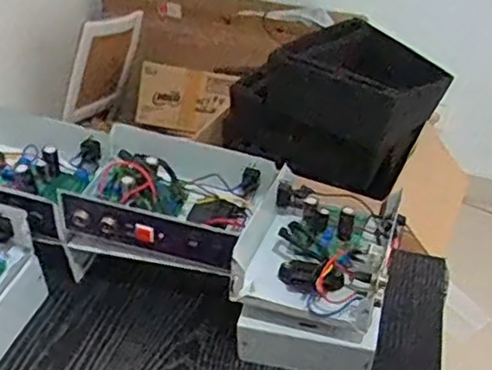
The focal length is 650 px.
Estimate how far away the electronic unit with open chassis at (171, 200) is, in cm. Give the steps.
Opposite edges: (60, 192), (239, 235)
Physical size: about 21.3 cm
Size in pixels = sqrt((239 - 60)^2 + (235 - 192)^2) = 184 px
Distance = focal length * physical size / size in pixels = 650 * 21.3 / 184 = 75.2 cm
